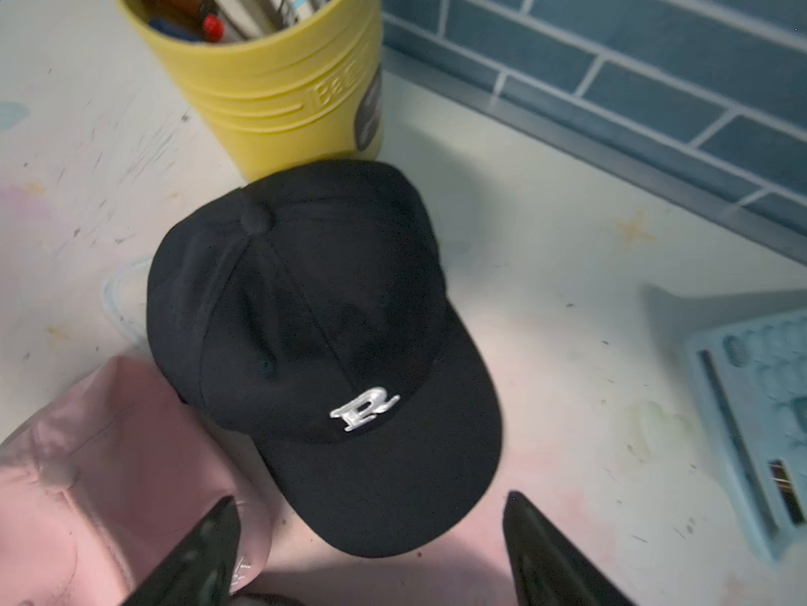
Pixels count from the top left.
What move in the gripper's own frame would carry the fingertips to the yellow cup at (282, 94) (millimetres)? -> Left 37 mm, up 102 mm and forward 113 mm.
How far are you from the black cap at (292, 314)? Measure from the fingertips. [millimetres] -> About 100 mm.
